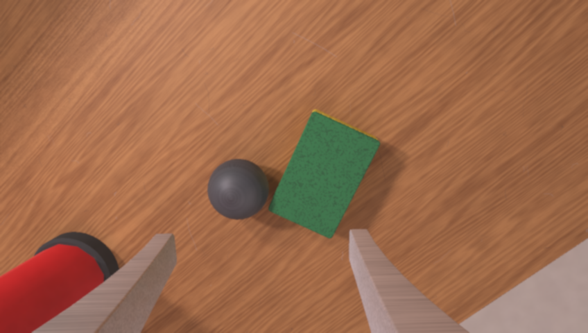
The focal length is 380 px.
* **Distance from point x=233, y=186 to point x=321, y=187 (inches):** 3.1
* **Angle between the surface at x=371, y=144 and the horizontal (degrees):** 0
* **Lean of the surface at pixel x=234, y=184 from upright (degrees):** 65
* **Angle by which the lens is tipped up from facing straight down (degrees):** 13
